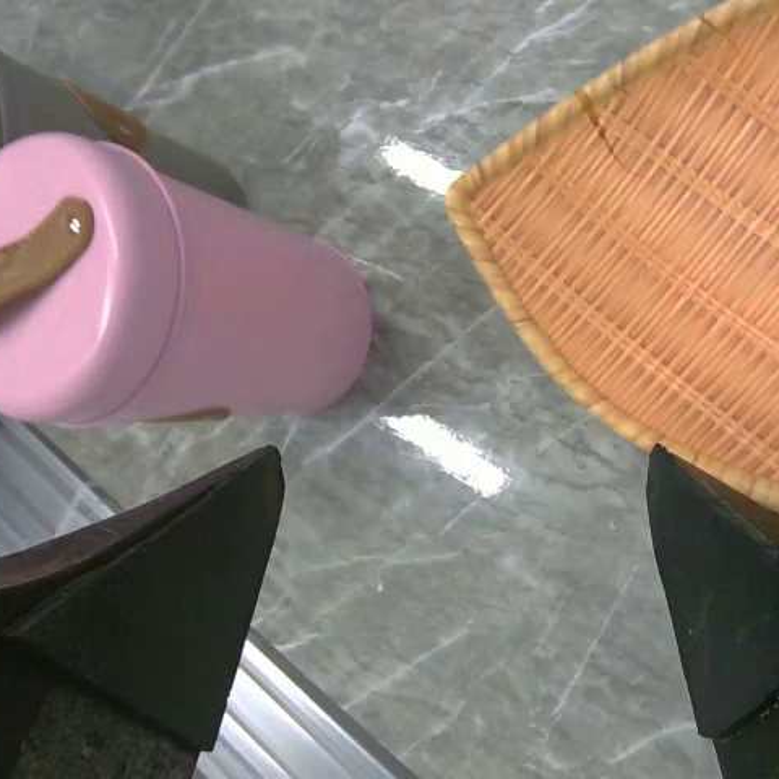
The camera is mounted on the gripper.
For alignment with the pink container at pixel <195, 307>, the direction of travel is left.
From the hand's current position, the grey container at pixel <4, 101> is to the left.
Lining my fingers up with the woven fan-shaped tray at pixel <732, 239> takes a sideways move of 119 mm right.
